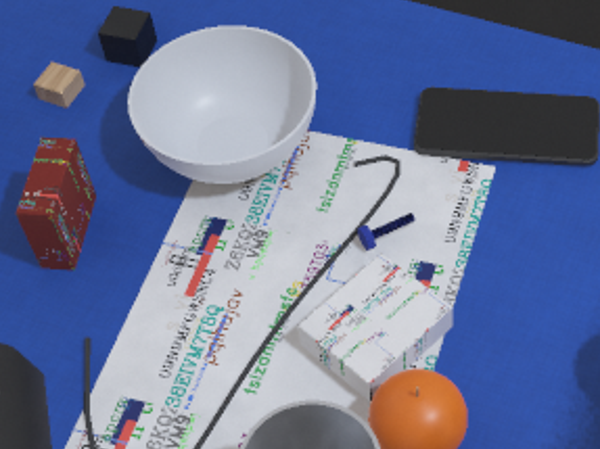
Seen from the camera, the point at <337, 251> lies at a depth of 932mm.
Compared with the point at <582, 69>, the point at <435, 3> is farther from the lens by 1236mm.
In this image, the depth of the point at <341, 366> is roughly 848mm.
The Euclidean distance from the point at <289, 422> to the point at <435, 3> measures 1644mm.
Straight-line distance, the point at <582, 69> to the point at <337, 251>: 287mm.
From the look of it, the point at <208, 209> is 975mm from the camera.
The distance from the camera to the point at <289, 422> comes out to 743mm.
